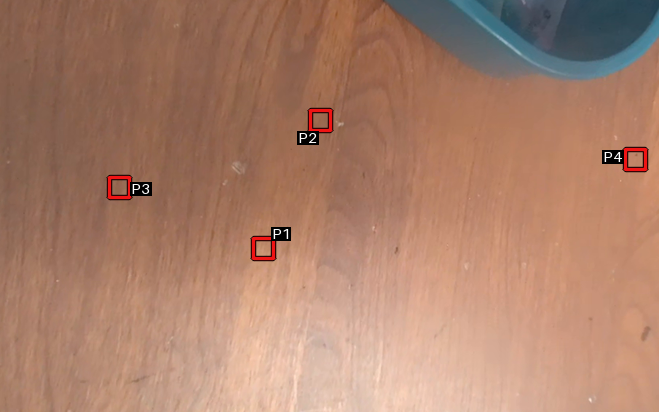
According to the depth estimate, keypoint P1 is 22 centimeters from the camera.
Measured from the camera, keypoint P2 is 22 centimeters away.
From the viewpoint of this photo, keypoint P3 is 21 centimeters away.
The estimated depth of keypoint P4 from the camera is 24 centimeters.
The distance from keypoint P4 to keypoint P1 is 20 centimeters.
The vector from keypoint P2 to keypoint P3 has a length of 8 centimeters.
